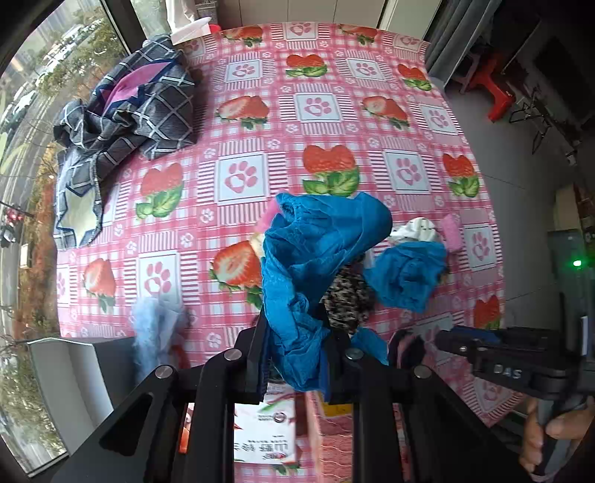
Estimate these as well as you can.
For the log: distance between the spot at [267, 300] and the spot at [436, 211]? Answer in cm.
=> 31.5
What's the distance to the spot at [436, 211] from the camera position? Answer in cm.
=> 29.2
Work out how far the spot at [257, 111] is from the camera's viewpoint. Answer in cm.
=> 31.0
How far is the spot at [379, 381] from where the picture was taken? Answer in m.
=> 0.063
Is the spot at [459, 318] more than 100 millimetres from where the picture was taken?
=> yes
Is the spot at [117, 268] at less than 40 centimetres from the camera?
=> yes
